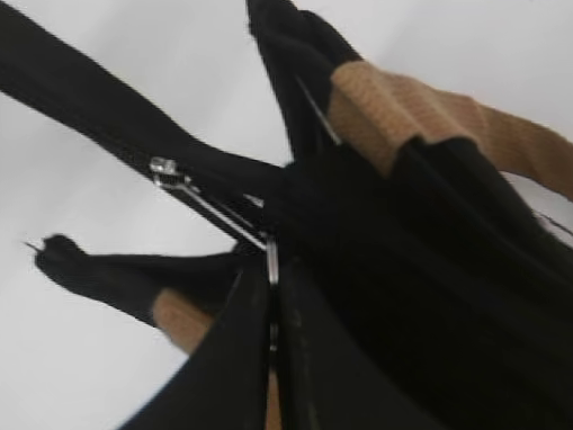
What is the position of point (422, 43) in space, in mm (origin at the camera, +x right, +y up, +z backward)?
(76, 96, -306)

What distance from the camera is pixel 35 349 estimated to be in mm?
328

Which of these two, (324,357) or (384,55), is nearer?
(324,357)

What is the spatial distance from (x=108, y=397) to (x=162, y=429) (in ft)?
0.899

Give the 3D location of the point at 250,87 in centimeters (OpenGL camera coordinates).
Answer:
(-2.1, 7.5, -32.3)

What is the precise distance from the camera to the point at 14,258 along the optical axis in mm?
339

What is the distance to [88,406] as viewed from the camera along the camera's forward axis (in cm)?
31.7

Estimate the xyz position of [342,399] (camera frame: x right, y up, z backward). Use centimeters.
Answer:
(0.7, -2.4, -7.3)

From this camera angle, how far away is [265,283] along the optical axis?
110 millimetres

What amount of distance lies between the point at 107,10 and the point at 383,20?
175 millimetres

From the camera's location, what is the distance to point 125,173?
1.088 feet

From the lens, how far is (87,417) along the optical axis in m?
0.316

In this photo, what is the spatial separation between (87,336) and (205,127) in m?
0.139

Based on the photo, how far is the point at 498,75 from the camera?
0.970ft

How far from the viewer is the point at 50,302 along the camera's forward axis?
330 millimetres

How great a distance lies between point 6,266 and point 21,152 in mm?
71

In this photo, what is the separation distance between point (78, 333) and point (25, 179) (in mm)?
103

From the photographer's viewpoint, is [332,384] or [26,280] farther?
[26,280]

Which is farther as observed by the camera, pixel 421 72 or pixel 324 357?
pixel 421 72

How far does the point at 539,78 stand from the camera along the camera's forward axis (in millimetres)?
291

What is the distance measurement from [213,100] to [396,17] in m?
0.116
